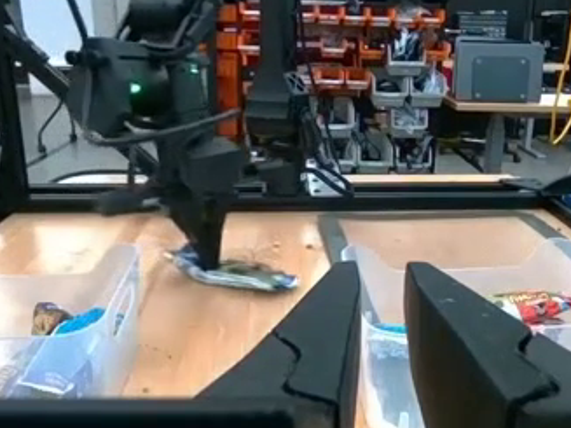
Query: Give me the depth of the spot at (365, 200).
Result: I'd say 30.4 in.
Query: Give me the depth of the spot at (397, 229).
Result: I'd say 27.7 in.
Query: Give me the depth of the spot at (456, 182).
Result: I'd say 33.2 in.
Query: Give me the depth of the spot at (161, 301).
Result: I'd say 20.9 in.
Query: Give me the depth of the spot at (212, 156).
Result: I'd say 19.7 in.
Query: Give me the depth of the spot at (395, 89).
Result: I'd say 94.8 in.
